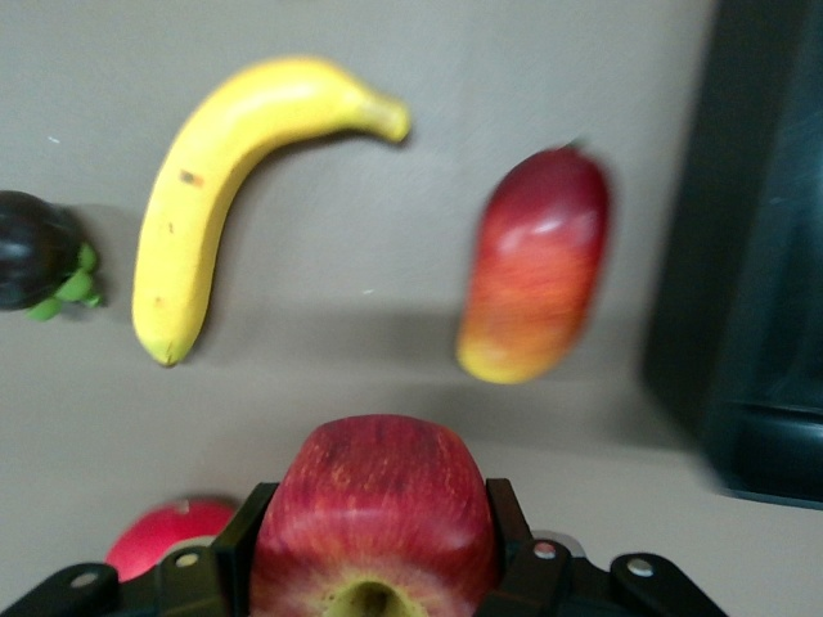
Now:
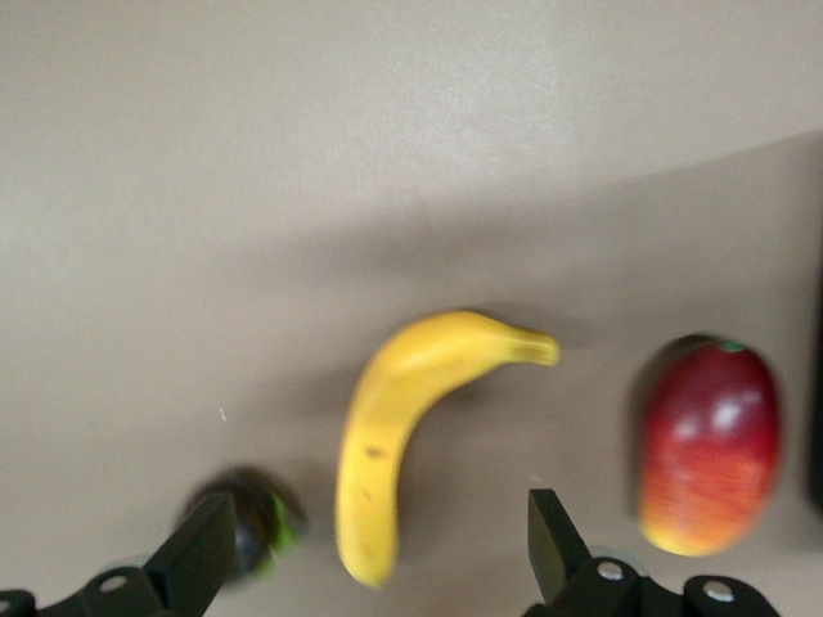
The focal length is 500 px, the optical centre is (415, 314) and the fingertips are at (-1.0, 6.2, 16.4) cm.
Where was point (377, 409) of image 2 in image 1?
[204, 135]
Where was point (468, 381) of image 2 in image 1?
[310, 134]
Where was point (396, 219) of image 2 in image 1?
out of view
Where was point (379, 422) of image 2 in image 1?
[204, 148]
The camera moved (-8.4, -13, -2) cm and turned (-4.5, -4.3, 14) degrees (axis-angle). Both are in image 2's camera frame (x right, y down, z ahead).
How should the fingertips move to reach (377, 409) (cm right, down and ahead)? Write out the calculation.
Same point in image 1: (204, 135)
Lens distortion: small
Corrected for the turn = (204, 135) rotated by (4.5, 4.3, -14) degrees = (200, 149)
Disparity in y = 149 - 409 = -260 px
Pixels from centre = 149 - 314 = -165 px
Depth = (focal length * move down - pixels from centre * move ahead) / disparity = (500 * (-13) - (-165) * (-2)) / (-260) = (-6500 - 330) / (-260) = -6830 / (-260) = 26.3 cm
Right of the camera = (x - centre x) * depth / focal length = (377 - 415) * 26.3 / 500 = -2.0 cm
Down from the camera = (y - centre y) * depth / focal length = (409 - 314) * 26.3 / 500 = 5.0 cm
From the fingertips = (right, down, depth) - fingertips = (-2.0, 5.0, 26.3) - (-1.0, 6.2, 16.4) = (-1.0, -1.2, 9.9) cm
Between the fingers? no
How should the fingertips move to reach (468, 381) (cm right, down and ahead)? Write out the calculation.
Same point in image 1: (310, 134)
Lens distortion: small
Corrected for the turn = (310, 134) rotated by (4.5, 4.3, -14) degrees = (300, 119)
Disparity in y = 119 - 381 = -262 px
Pixels from centre = 119 - 314 = -195 px
Depth = (focal length * move down - pixels from centre * move ahead) / disparity = (500 * (-13) - (-195) * (-2)) / (-262) = (-6500 - 390) / (-262) = -6890 / (-262) = 26.3 cm
Right of the camera = (x - centre x) * depth / focal length = (468 - 415) * 26.3 / 500 = 2.8 cm
Down from the camera = (y - centre y) * depth / focal length = (381 - 314) * 26.3 / 500 = 3.5 cm
From the fingertips = (right, down, depth) - fingertips = (2.8, 3.5, 26.3) - (-1.0, 6.2, 16.4) = (3.8, -2.7, 9.9) cm
Between the fingers? no
